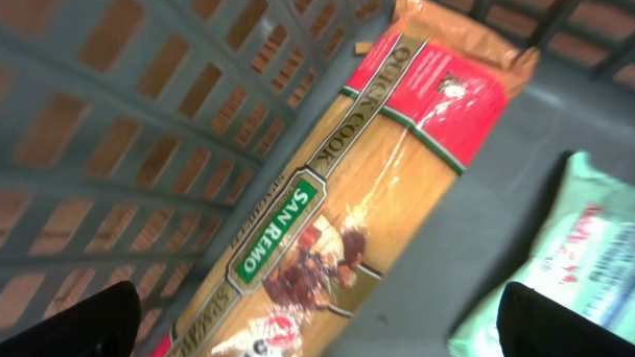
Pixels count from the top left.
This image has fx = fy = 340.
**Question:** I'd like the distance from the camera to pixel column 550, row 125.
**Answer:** Roughly 19.8 cm.

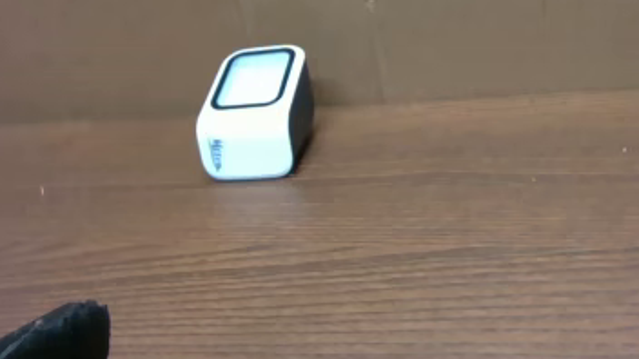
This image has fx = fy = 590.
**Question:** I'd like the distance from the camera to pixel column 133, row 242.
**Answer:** Roughly 50.8 cm.

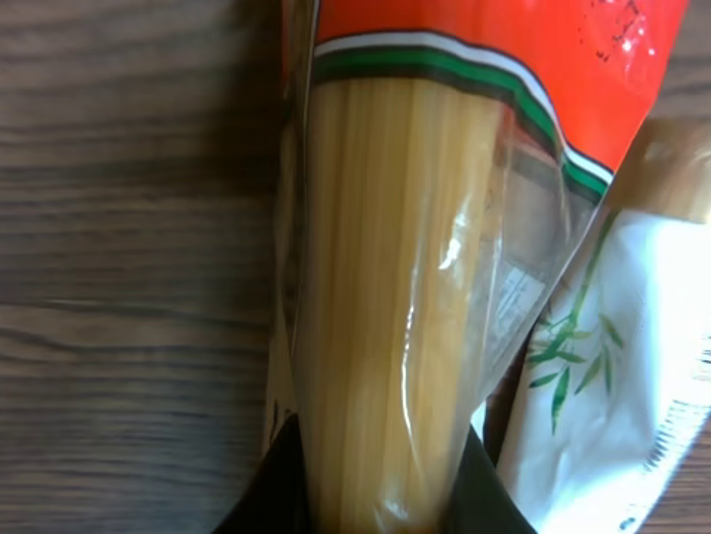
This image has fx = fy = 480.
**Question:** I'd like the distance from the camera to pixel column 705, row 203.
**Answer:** Roughly 11.8 cm.

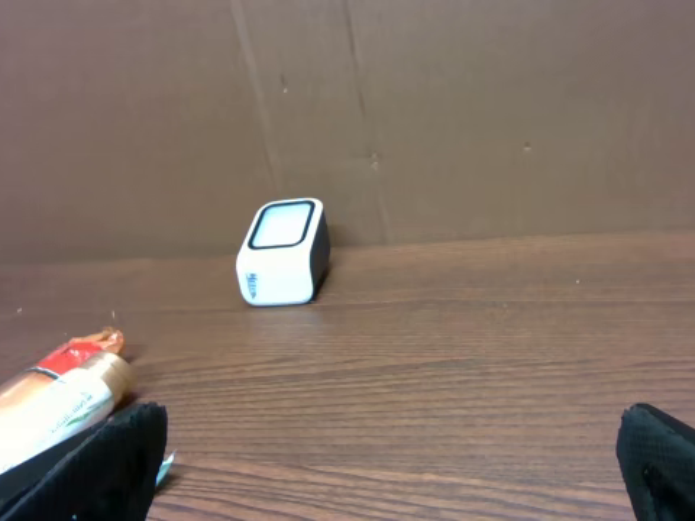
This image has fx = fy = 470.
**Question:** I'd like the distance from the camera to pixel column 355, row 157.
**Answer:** Roughly 62.5 cm.

